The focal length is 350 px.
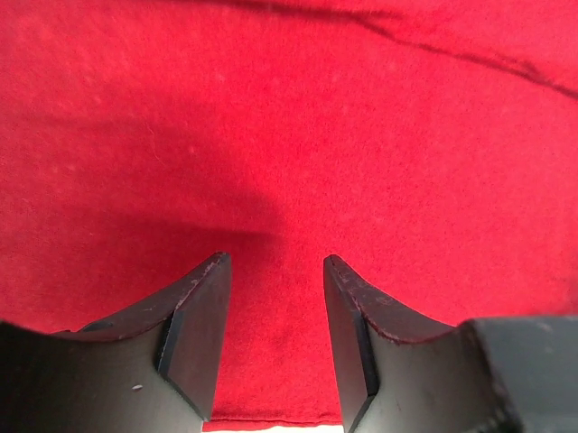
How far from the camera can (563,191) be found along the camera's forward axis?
0.251 meters

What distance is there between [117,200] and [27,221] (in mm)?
31

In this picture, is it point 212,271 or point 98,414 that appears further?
point 212,271

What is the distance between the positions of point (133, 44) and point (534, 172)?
24.5 cm

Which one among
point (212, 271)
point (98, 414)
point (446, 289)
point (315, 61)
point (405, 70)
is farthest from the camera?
point (446, 289)

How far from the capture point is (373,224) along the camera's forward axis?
0.189 meters

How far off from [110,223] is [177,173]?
3.2cm

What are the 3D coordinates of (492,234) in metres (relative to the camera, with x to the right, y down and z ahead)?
(0.132, 0.008, 0.230)

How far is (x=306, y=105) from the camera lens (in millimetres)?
159

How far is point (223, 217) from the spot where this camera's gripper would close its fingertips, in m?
0.031

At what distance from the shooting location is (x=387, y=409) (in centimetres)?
6.5

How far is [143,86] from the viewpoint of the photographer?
0.131 metres

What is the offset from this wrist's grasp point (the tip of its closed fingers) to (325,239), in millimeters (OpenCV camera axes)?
(23, -7, 30)

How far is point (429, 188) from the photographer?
0.199 m

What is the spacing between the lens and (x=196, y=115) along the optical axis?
0.463ft

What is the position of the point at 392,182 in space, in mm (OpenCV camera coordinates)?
(54, -21, 188)

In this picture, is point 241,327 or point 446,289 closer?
point 241,327

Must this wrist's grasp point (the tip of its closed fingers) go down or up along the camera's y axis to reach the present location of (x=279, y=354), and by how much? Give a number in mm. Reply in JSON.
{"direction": "down", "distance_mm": 53}

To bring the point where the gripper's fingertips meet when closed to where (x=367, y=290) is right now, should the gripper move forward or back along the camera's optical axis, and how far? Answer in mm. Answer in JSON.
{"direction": "back", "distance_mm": 50}

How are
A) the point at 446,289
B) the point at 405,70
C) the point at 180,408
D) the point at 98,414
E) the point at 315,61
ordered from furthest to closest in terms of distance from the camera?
the point at 446,289, the point at 405,70, the point at 315,61, the point at 180,408, the point at 98,414

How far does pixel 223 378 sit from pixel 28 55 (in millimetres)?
154

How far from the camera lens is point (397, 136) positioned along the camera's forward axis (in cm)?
18.3

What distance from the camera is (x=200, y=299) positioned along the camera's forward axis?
0.332 feet

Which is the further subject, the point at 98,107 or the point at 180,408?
the point at 98,107

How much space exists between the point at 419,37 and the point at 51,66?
0.159 meters

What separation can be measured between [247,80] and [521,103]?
173mm

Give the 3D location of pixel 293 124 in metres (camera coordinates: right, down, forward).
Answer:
(0.001, -0.043, 0.159)
